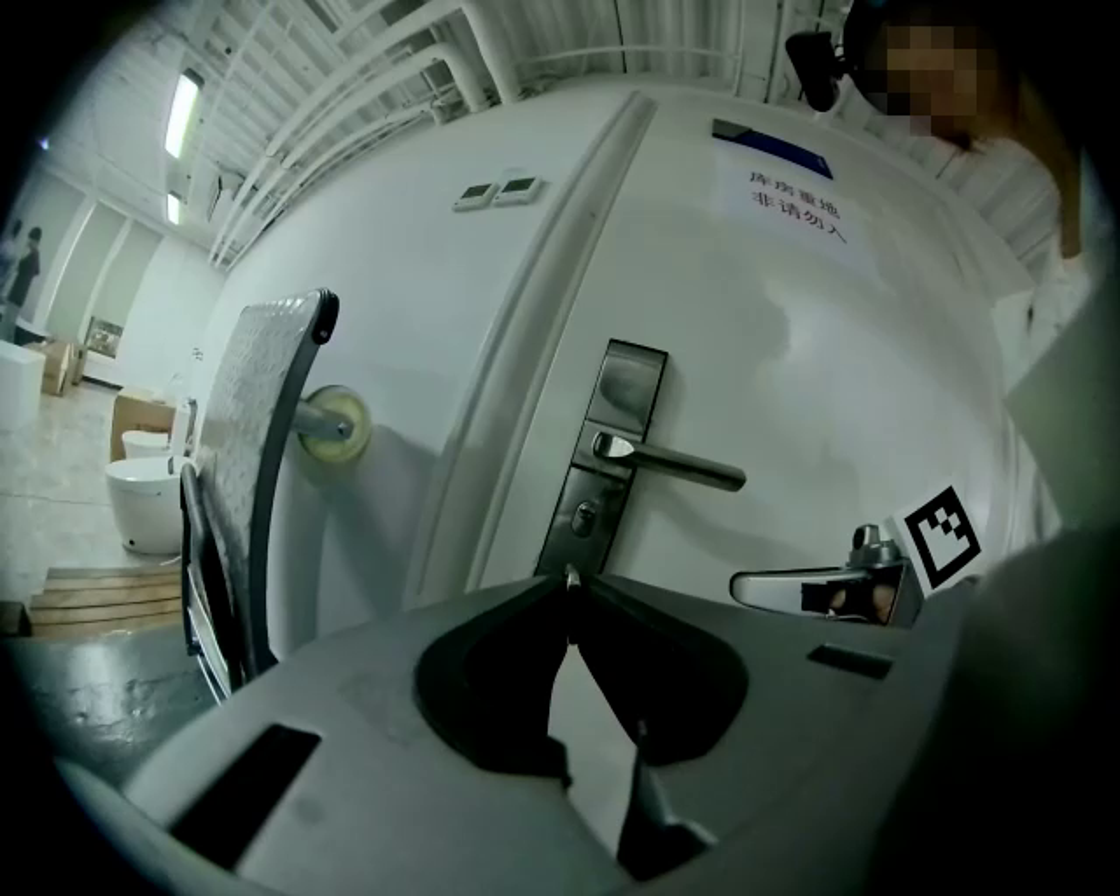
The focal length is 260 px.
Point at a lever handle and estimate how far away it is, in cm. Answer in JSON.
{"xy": [608, 447], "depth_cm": 22.0}
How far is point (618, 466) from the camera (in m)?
0.26
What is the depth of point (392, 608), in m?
0.35
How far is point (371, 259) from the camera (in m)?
0.48
